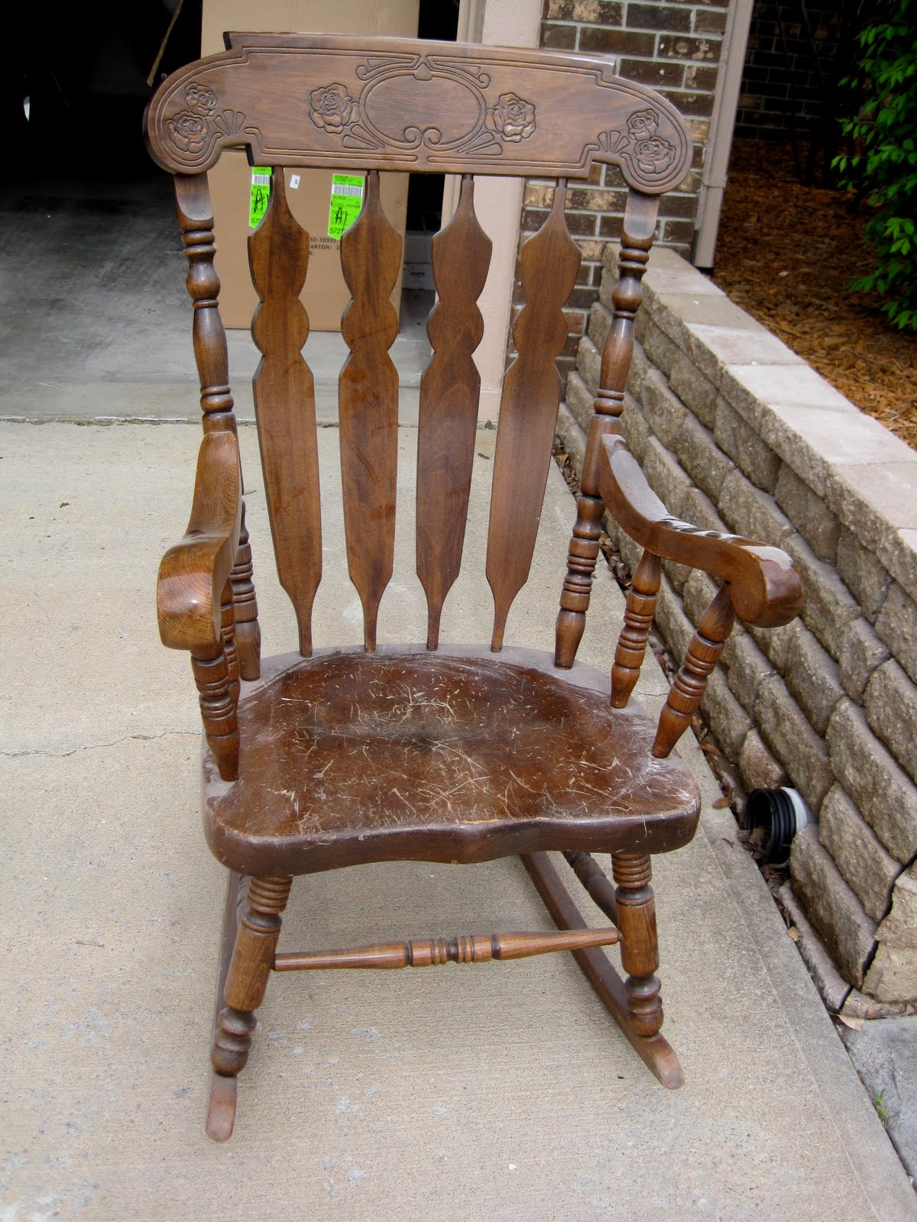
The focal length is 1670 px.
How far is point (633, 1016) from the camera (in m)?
1.904
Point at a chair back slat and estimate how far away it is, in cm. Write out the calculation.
Position in the image: (285, 403)
Edge pixels: (274, 172), (303, 653)
Apparent span = √((303 − 274)² + (653 − 172)²) = 482 px
True span ≈ 54.0 cm
Distance = focal length × true span / apparent span = 1670 × 54.0 / 482 = 187.1 cm
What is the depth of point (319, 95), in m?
1.796
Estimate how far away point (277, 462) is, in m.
1.894
